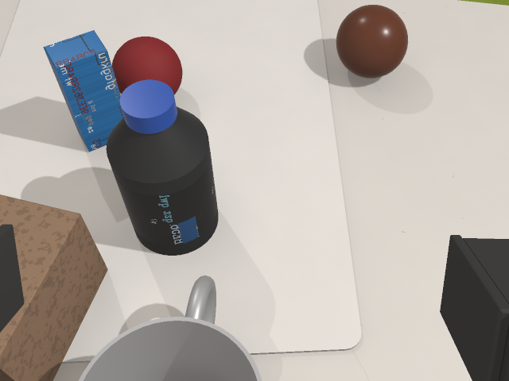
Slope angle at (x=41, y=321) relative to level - 90 deg
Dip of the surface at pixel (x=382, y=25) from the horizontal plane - 24 deg
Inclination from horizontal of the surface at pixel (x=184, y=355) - 84 deg
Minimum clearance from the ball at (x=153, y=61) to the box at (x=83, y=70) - 0.6 centimeters
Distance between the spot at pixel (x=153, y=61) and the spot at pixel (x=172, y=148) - 14.3 centimeters
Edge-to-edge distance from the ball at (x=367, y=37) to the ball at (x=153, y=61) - 13.6 centimeters
